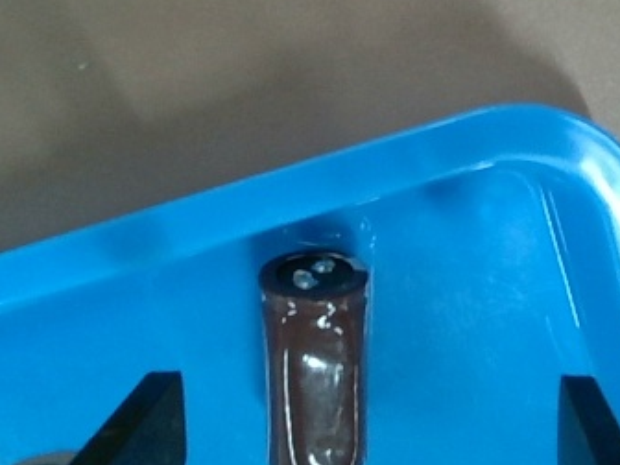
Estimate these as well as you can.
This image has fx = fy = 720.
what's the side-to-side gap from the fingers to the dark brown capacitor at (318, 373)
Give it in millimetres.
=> 15 mm to the left or so.
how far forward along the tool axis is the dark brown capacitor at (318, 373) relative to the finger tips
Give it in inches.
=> I'd say 1.0 in.
